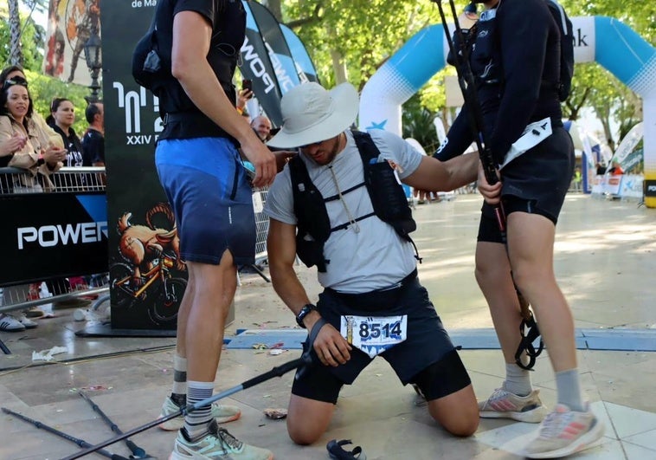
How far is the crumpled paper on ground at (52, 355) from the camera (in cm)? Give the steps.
Edges: (31, 358), (67, 349)
Actual size ~ 24.6 cm
Size in the image = sqrt((67 - 31)**2 + (358 - 349)**2) = 37 px
Focal length ~ 730 px
Depth = focal length * actual size / size in the image = 730 * 24.6 / 37 = 485.4 cm
